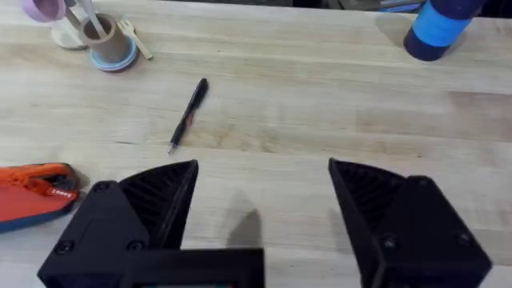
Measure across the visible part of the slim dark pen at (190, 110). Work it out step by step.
Actual size ≈ 13.7 cm
Edge pixels: (169, 153), (206, 80)
Apparent size = √((206 - 169)² + (153 - 80)²) = 82 px
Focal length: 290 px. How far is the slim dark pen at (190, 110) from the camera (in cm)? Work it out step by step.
Depth = focal length · actual size / apparent size = 290 · 13.7 / 82 = 48.5 cm
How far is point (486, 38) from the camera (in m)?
0.55
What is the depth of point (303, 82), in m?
0.51
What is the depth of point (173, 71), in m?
0.52
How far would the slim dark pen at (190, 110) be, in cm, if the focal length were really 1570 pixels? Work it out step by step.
Depth = focal length · actual size / apparent size = 1570 · 13.7 / 82 = 262.3 cm
